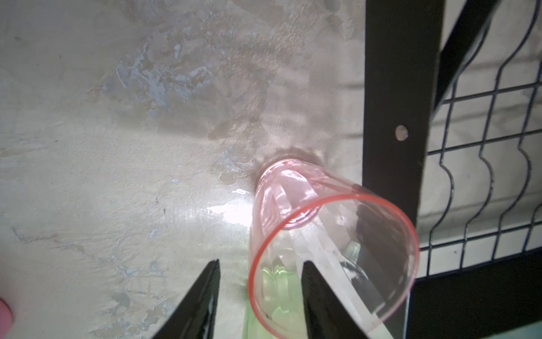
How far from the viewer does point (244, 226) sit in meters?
0.179

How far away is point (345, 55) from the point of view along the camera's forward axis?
148 mm

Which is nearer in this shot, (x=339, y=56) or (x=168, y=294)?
(x=339, y=56)

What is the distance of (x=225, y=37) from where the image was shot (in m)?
0.136

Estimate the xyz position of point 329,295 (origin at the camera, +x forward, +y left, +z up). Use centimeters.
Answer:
(7.0, -2.5, -4.5)

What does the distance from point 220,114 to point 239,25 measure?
0.060 m

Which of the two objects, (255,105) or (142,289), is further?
(142,289)

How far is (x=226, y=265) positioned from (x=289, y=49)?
0.624 ft

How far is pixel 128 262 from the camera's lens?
17.7 cm

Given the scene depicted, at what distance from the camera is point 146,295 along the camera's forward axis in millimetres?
189

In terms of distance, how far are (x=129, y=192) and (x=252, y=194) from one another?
102 mm

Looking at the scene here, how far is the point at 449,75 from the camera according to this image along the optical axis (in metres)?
0.082

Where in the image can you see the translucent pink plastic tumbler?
(331, 241)

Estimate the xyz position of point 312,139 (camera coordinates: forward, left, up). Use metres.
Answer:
(0.163, -0.044, 0.020)

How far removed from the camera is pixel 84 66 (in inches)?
5.20

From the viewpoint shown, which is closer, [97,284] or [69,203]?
[69,203]

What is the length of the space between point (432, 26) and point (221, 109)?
0.126 meters

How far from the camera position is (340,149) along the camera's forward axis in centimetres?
16.8
